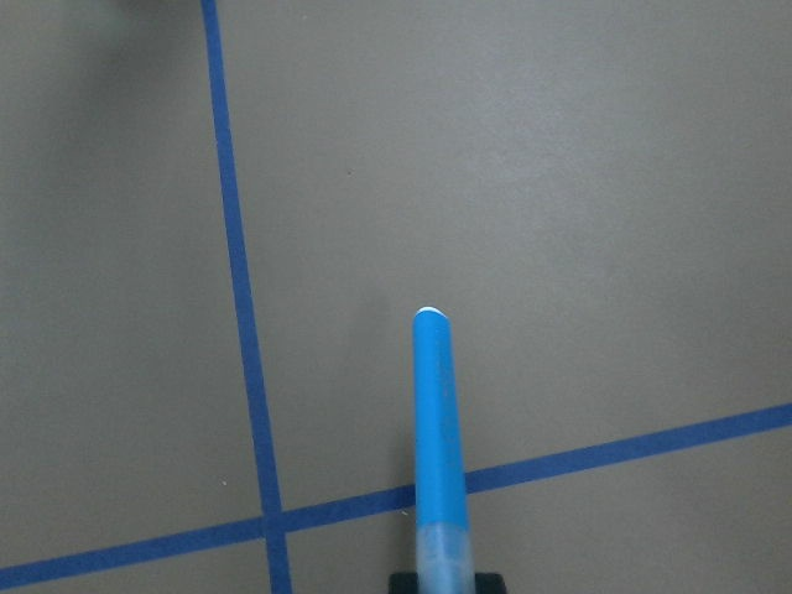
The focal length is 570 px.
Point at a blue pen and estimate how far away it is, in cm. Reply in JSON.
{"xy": [443, 559], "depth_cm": 15.4}
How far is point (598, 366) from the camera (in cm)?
29.2
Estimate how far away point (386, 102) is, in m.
0.36
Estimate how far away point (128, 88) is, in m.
0.38
